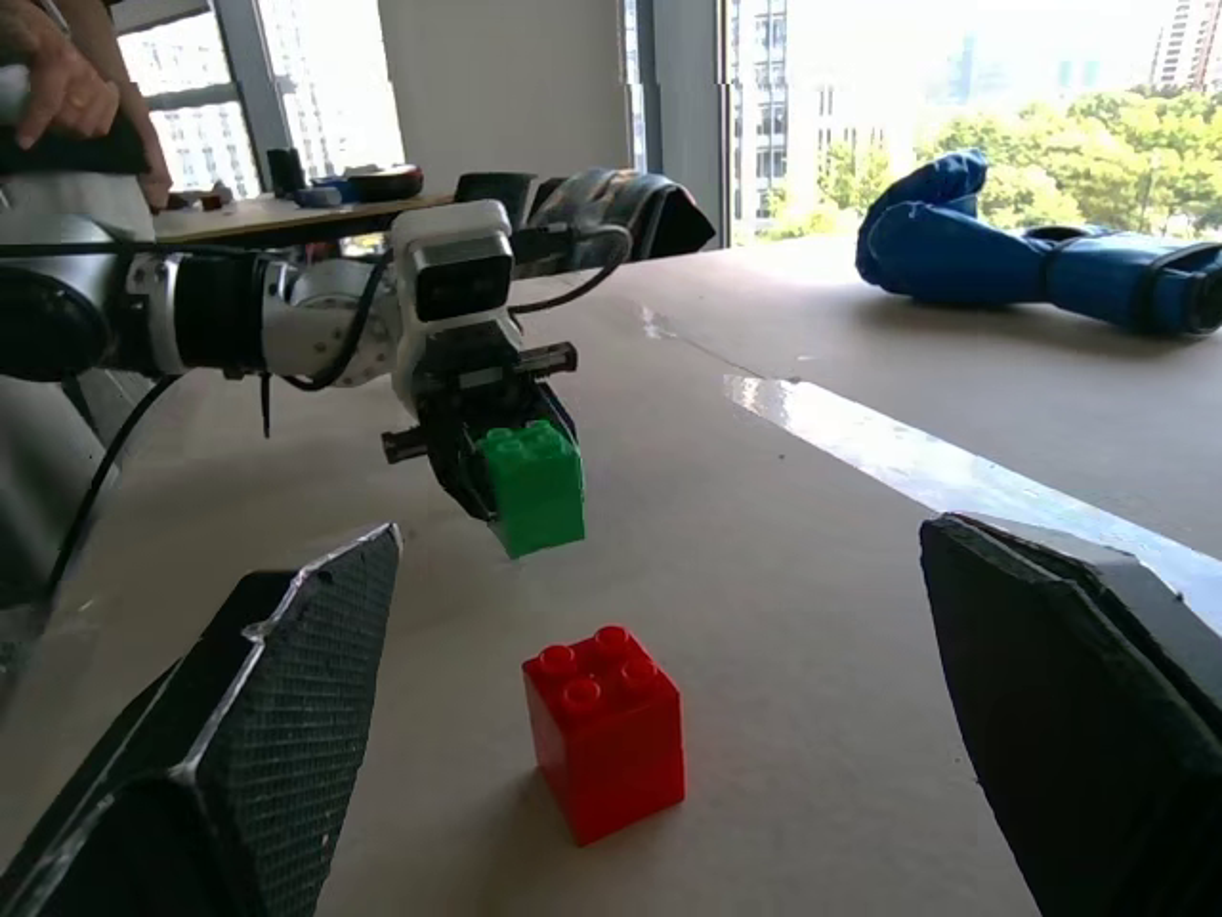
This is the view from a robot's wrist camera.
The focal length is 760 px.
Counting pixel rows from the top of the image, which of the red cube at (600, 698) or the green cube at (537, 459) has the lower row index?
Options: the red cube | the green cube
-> the green cube
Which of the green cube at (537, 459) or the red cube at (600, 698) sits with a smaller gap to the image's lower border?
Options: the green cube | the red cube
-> the red cube
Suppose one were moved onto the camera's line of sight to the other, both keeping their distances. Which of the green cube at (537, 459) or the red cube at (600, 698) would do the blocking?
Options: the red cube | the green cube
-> the red cube
